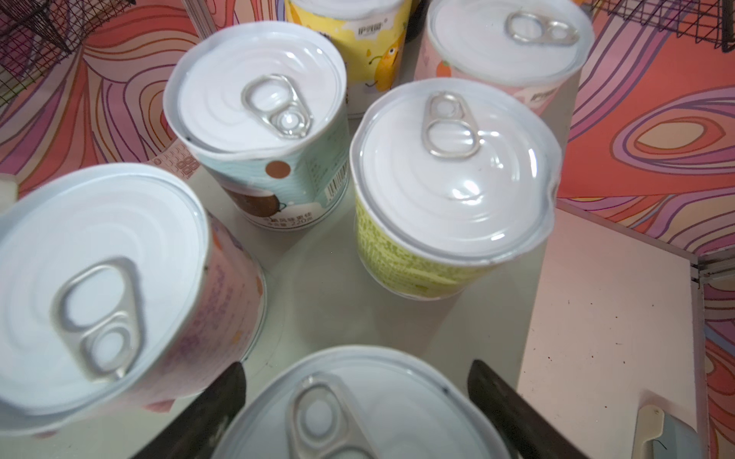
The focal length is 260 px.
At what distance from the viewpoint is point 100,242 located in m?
0.08

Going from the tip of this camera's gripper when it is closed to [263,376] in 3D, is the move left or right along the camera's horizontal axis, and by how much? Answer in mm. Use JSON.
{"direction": "left", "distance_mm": 41}

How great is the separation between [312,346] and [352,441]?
0.07m

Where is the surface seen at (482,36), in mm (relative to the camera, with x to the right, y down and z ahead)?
(62, -85, 121)

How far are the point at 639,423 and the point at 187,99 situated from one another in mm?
679

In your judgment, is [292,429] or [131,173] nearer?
[292,429]

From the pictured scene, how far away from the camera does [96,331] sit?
0.07m

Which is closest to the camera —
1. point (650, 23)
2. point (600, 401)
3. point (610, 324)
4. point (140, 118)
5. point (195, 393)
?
point (195, 393)

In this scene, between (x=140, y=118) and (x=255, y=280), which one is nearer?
(x=255, y=280)

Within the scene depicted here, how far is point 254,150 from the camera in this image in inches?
3.75

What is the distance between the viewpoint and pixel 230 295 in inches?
3.71

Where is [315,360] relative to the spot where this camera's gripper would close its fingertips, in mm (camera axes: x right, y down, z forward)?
(-9, -17, -25)

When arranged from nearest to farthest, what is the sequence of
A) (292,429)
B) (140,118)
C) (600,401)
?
(292,429) < (600,401) < (140,118)

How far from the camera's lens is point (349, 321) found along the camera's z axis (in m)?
0.13

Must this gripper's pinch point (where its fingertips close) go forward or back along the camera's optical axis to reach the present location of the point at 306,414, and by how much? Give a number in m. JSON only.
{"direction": "back", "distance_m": 0.030}

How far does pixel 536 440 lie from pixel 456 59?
0.13 m

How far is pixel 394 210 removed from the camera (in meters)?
0.09

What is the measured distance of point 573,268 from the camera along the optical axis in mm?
500

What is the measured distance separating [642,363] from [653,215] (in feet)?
0.89

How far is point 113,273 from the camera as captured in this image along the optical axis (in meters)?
0.08

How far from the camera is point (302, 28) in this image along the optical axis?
120 mm

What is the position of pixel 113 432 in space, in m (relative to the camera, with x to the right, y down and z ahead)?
(-0.106, 0.085, 0.114)

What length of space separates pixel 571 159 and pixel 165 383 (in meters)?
0.66

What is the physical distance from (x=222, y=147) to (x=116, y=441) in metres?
0.13

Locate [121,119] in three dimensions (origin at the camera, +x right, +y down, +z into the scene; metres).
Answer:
(-0.510, -0.226, 0.567)

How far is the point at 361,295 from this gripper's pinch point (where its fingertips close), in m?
0.04

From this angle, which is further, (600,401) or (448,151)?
(600,401)
